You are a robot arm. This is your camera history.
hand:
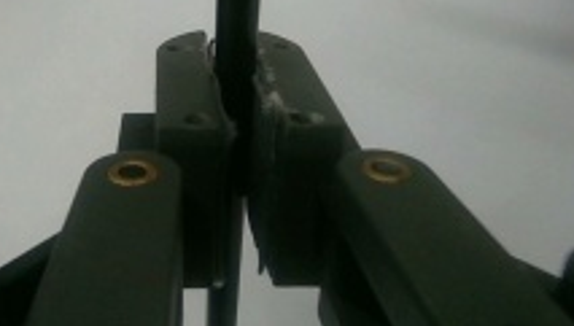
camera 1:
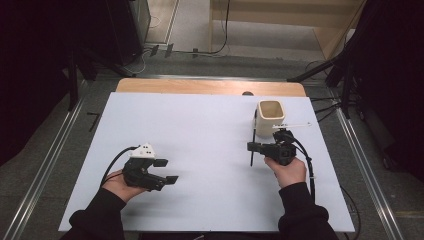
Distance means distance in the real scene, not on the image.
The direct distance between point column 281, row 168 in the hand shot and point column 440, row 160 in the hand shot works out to 3.9 in.
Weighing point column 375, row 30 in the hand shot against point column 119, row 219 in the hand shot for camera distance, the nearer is point column 119, row 219 in the hand shot.
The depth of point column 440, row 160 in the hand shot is 6.8 in.
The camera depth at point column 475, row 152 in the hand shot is 6.7 in.
